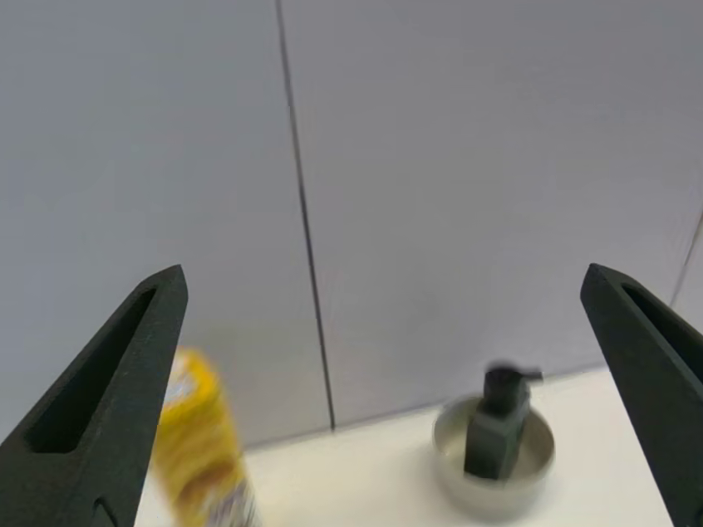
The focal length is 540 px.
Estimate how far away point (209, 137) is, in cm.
39.0
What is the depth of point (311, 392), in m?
0.572
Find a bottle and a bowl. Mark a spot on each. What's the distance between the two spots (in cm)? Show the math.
Bottle: at (498, 425), depth ≈ 46.0 cm
Bowl: at (495, 489), depth ≈ 48.4 cm
Difference in the image plane ≈ 6.4 cm
Depth difference = 48.4 - 46.0 = 2.4 cm
Straight-line distance = √(difference in the image plane² + depth difference²) = √(6.4² + 2.4²) = 6.8 cm
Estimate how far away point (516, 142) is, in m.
0.452
